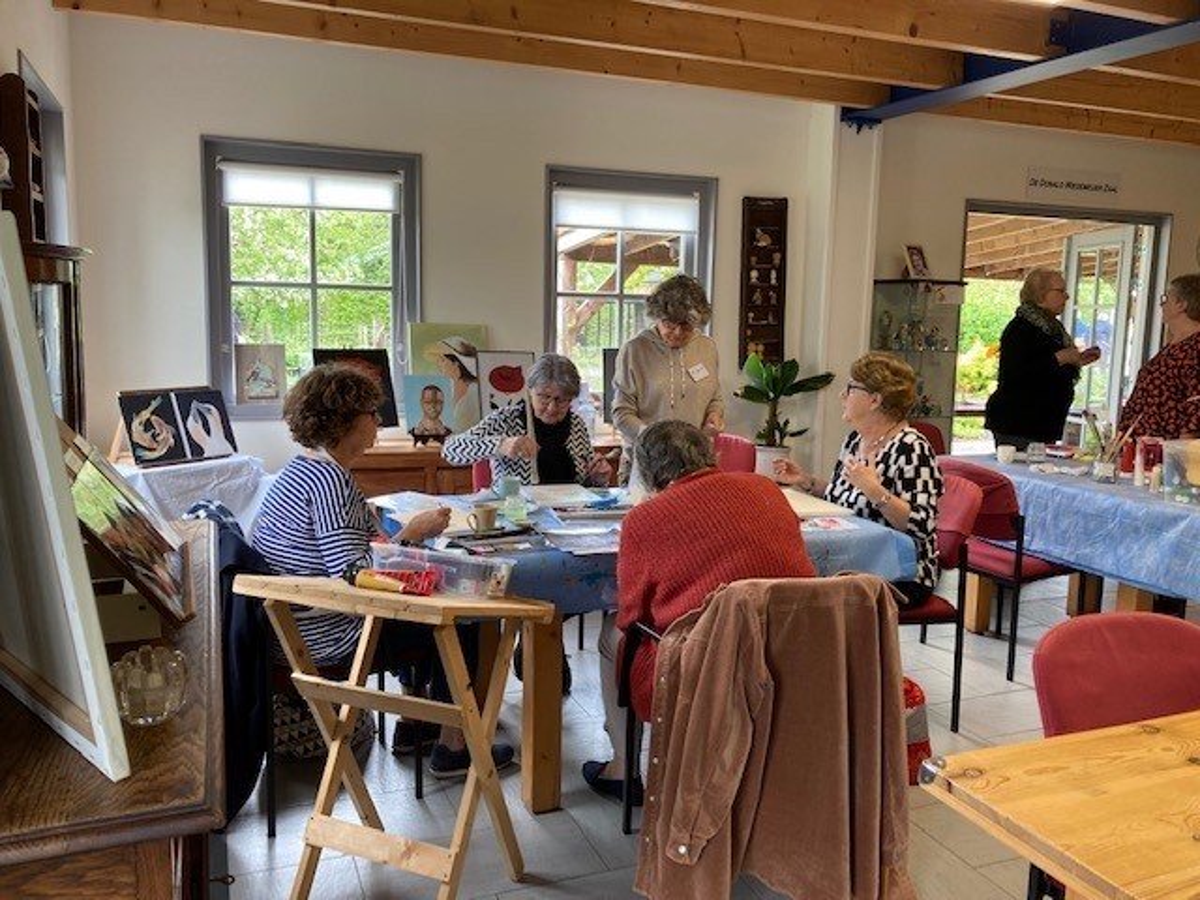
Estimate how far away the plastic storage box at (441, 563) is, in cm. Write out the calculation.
Edges: (371, 562), (509, 579)
Actual size ~ 29.6 cm
Size in the image = sqrt((509 - 371)**2 + (579 - 562)**2) = 139 px
Focal length ~ 950 px
Depth = focal length * actual size / size in the image = 950 * 29.6 / 139 = 202.3 cm
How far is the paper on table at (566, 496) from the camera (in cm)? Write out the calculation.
Edges: (520, 491), (602, 490)
Actual size ~ 27.6 cm
Size in the image = sqrt((602 - 520)**2 + (491 - 490)**2) = 82 px
Depth = focal length * actual size / size in the image = 950 * 27.6 / 82 = 319.8 cm
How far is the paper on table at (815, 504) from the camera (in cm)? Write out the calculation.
Edges: (782, 489), (852, 515)
Actual size ~ 24.2 cm
Size in the image = sqrt((852 - 782)**2 + (515 - 489)**2) = 75 px
Depth = focal length * actual size / size in the image = 950 * 24.2 / 75 = 306.5 cm
